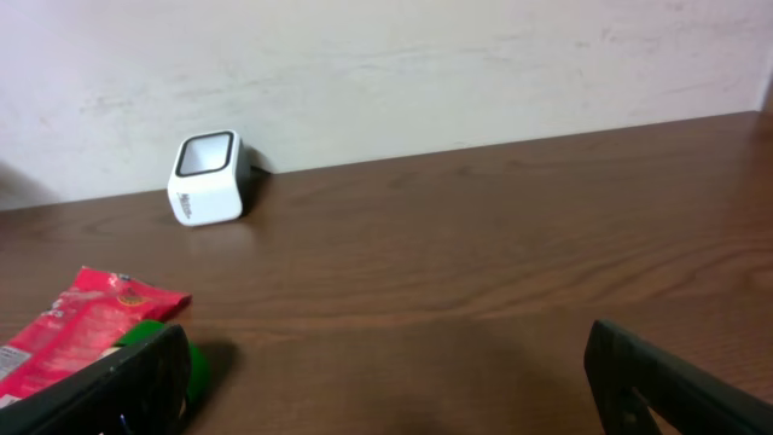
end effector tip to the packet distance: 344 mm
